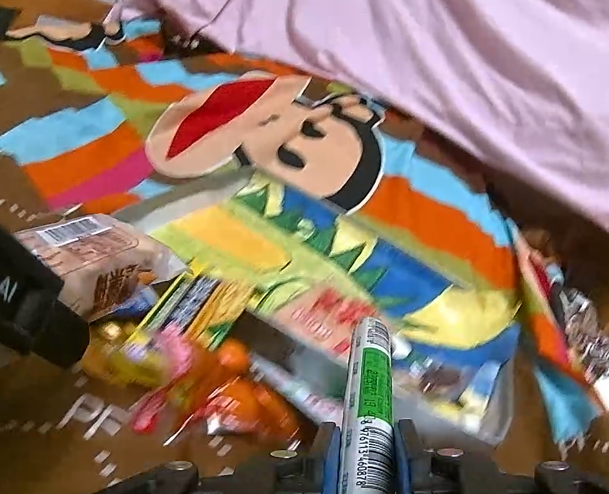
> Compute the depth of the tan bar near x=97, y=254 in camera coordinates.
0.174 meters
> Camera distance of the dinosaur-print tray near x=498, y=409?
0.356 meters
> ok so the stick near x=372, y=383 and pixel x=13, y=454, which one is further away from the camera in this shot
Pixel x=13, y=454
